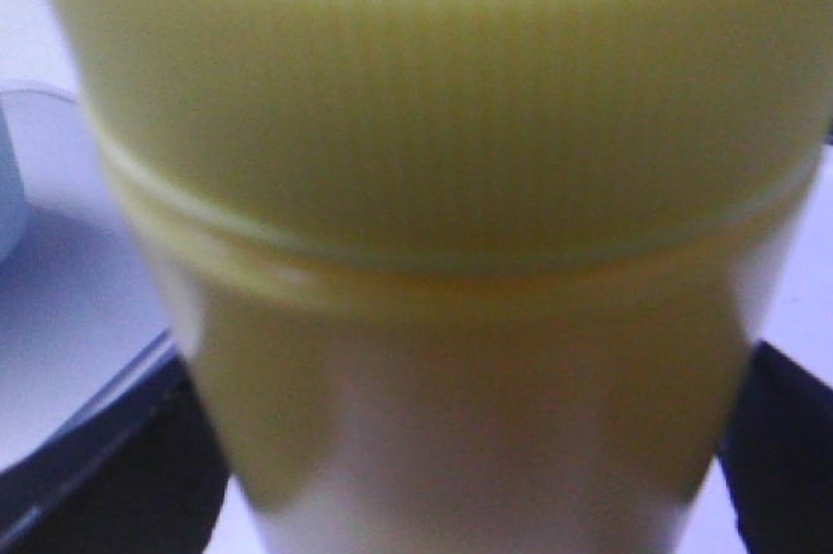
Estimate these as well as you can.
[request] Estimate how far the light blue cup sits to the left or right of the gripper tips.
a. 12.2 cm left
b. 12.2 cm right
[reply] a.
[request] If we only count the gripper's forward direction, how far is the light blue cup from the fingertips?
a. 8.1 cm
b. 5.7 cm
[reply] a.
